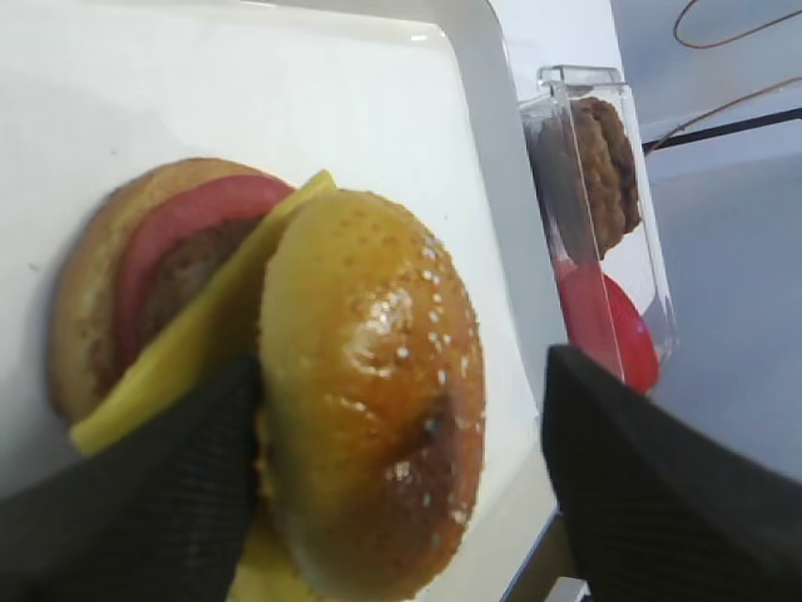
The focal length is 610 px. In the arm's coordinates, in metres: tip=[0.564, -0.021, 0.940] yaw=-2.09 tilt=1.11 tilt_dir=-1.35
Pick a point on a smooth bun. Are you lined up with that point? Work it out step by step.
Smooth bun: pixel (371, 348)
Going straight down, the gripper lands at: (407, 413)
Offset right in the image: about -0.020 m
Offset up in the image: about 0.011 m
Image right, in the arm's axes = (cos(yaw), sin(yaw)) = (cos(-2.09), sin(-2.09)) = (-0.496, -0.868)
Image up, in the arm's axes = (-sin(yaw), cos(yaw)) = (0.868, -0.496)
Move = offset right * image right + offset up * image up = -0.020 * (-0.496, -0.868) + 0.011 * (0.868, -0.496) = (0.019, 0.012) m
Goal = tip + move = (0.564, -0.021) + (0.019, 0.012) = (0.583, -0.009) m
Length of the move = sqrt(0.019^2 + 0.012^2) = 0.022 m
Lined up (within 0.02 m)? 0.022 >= 0.02, so no
